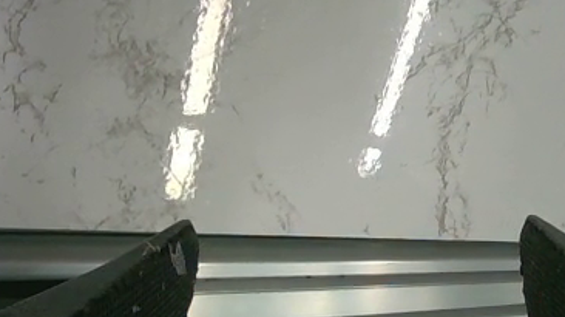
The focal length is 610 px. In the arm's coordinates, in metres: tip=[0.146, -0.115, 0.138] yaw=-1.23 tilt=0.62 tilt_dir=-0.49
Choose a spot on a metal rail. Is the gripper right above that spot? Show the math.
Metal rail: pixel (354, 302)
Going straight down, the gripper lands at: (210, 73)
Error right in the image: about 0.069 m
Error up in the image: about -0.154 m
Image right, in the arm's axes = (cos(yaw), sin(yaw)) = (cos(-1.23), sin(-1.23)) = (0.334, -0.942)
Image up, in the arm's axes = (-sin(yaw), cos(yaw)) = (0.942, 0.334)
Move = error right * image right + error up * image up = 0.069 * (0.334, -0.942) + (-0.154) * (0.942, 0.334) = (-0.122, -0.116) m
Target = tip + move = (0.146, -0.115) + (-0.122, -0.116) = (0.024, -0.231) m
Distance to move = sqrt((-0.122)^2 + (-0.116)^2) = 0.168 m
Lined up (within 0.02 m)? 0.168 >= 0.02, so no
